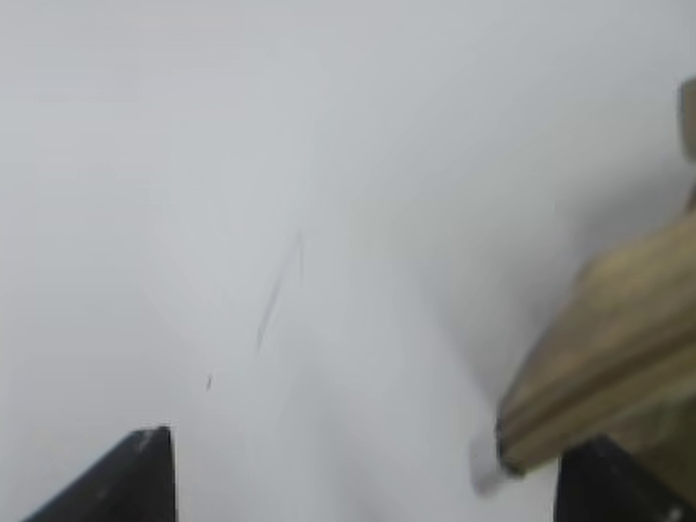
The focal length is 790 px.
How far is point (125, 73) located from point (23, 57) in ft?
0.144

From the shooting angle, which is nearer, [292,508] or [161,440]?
[161,440]

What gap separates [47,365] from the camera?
0.251m

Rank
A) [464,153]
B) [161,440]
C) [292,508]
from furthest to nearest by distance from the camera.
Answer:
1. [464,153]
2. [292,508]
3. [161,440]

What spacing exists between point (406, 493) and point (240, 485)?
0.048 m

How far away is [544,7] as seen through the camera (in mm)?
378

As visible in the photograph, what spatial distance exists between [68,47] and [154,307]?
14.2cm

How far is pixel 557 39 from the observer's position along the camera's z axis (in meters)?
0.363

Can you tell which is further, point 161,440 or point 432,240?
point 432,240

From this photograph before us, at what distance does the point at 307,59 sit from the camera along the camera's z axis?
1.132 ft

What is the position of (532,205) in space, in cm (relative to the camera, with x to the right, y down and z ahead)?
(7.0, -2.1, 30.2)

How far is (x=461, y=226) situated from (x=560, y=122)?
74 mm

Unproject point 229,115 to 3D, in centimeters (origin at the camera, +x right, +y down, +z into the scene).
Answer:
(-4.8, -5.8, 32.2)

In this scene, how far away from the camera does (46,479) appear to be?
0.229 m

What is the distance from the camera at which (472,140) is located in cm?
32.2

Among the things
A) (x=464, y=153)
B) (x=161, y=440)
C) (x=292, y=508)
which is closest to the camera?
(x=161, y=440)

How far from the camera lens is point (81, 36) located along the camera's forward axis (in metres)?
0.348

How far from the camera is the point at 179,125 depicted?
317mm

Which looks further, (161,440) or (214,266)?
(214,266)

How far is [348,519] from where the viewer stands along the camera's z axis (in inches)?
8.84

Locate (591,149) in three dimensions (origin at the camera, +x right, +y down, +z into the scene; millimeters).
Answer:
(98, -45, 321)

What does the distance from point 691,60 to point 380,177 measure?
160 millimetres

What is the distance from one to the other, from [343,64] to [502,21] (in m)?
0.081
